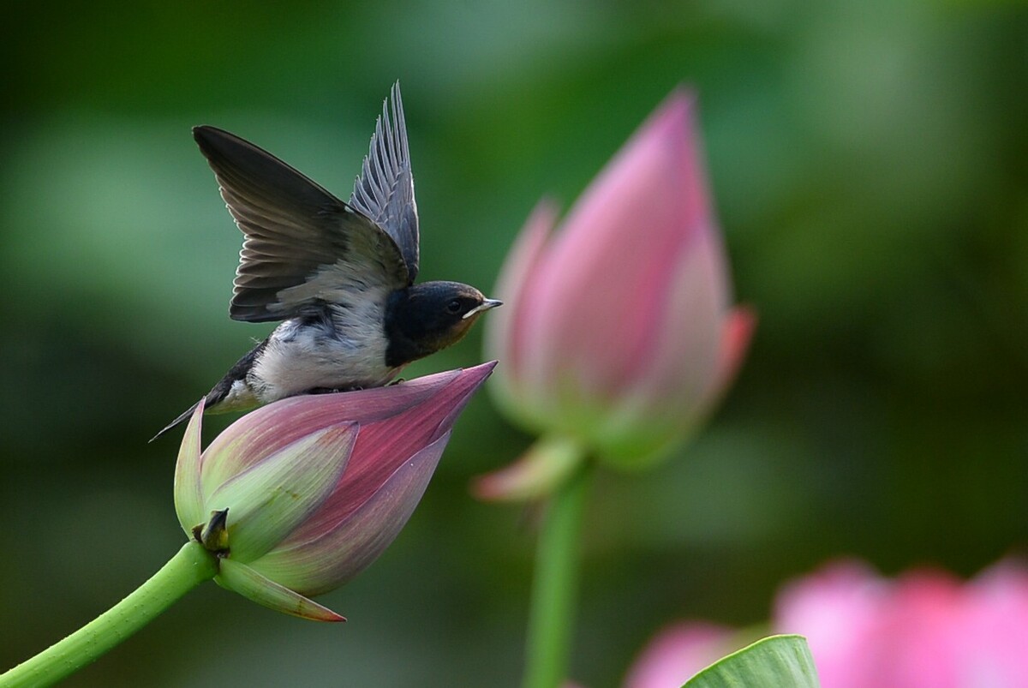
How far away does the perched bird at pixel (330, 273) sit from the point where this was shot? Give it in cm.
67.7
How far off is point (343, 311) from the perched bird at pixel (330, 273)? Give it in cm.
1.6
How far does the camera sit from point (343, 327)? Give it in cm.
68.9
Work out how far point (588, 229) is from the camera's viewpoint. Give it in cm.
98.3
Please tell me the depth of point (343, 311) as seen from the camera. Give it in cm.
68.6
